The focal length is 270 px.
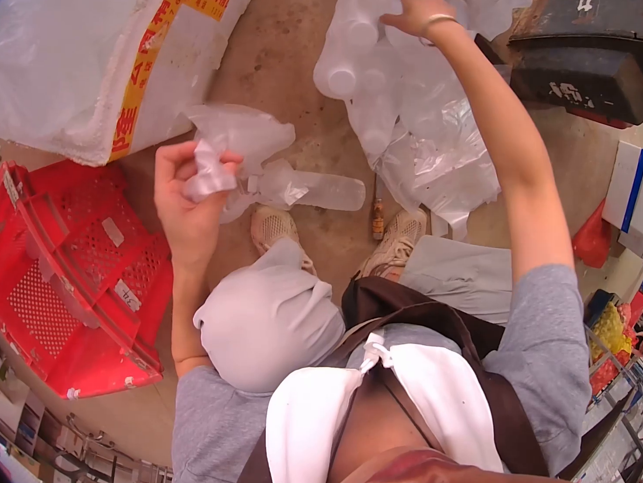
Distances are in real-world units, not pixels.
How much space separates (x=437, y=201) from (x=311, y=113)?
348mm

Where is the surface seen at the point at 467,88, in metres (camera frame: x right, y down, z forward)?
(0.158, -0.167, 0.227)

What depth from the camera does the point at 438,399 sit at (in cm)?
14.1

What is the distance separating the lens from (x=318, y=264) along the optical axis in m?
0.64

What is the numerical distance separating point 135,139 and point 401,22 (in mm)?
343

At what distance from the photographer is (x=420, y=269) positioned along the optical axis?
46.9cm

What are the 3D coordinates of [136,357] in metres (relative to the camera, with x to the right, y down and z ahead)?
(-0.276, 0.174, 0.300)

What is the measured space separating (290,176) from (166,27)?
1.112 feet

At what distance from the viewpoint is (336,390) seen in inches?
6.29

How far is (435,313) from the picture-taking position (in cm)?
25.7

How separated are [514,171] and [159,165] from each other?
34.0 cm

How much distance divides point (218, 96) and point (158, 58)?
0.846 ft

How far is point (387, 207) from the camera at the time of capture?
60.9 cm

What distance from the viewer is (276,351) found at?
7.63 inches

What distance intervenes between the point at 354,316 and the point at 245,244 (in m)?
0.31

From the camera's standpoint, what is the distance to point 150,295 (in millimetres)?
416

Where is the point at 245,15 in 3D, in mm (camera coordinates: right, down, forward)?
(-153, -418, 355)

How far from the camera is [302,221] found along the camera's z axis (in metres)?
0.59
